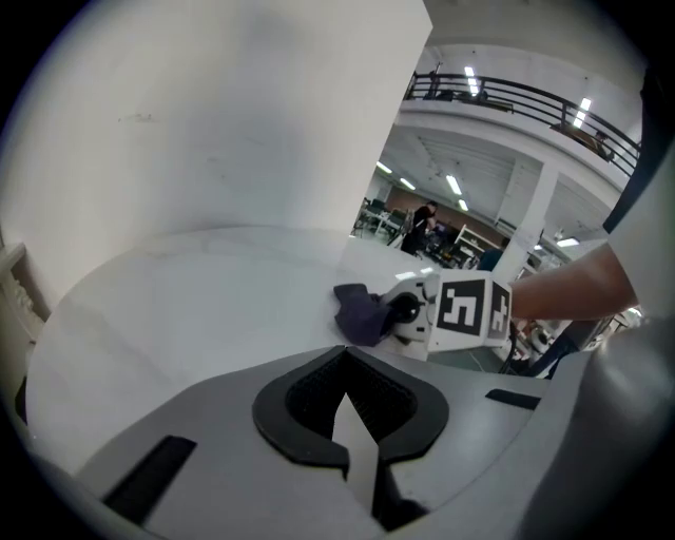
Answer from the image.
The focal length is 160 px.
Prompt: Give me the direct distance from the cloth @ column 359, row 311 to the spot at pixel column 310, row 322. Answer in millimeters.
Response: ~77 millimeters

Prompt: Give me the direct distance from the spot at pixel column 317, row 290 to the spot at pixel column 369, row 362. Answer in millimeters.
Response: ~240 millimeters

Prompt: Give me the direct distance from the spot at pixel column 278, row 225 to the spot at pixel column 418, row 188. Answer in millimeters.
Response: ~5093 millimeters

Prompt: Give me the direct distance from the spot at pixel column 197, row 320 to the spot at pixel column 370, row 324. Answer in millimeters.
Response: ~240 millimeters

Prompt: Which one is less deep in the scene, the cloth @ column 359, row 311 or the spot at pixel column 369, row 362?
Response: The closer one is the spot at pixel column 369, row 362.

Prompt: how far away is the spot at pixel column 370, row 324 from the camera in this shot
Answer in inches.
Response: About 8.7 inches from the camera.

